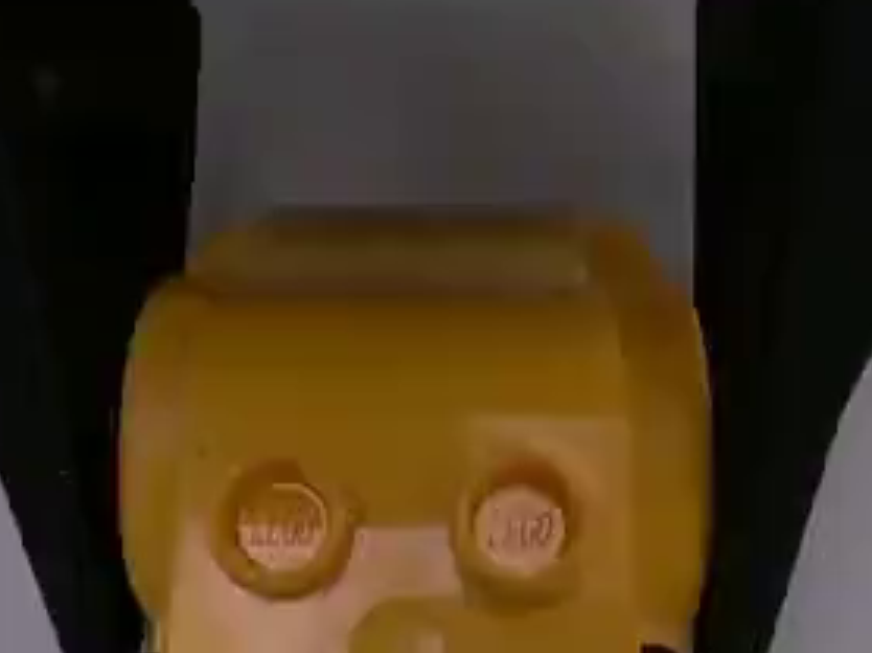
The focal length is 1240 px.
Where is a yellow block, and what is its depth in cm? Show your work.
Location: (415, 437)
Edges: (152, 613), (691, 613)
Size in pixels = 691 − 152 = 539 px
Real size ≈ 4.0 cm
Distance from the camera = focal length × real size / size in pixels = 1240 × 4.0 / 539 = 9.2 cm
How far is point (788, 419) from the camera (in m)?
0.101
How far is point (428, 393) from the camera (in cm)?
8.7
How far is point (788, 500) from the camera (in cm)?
10.7
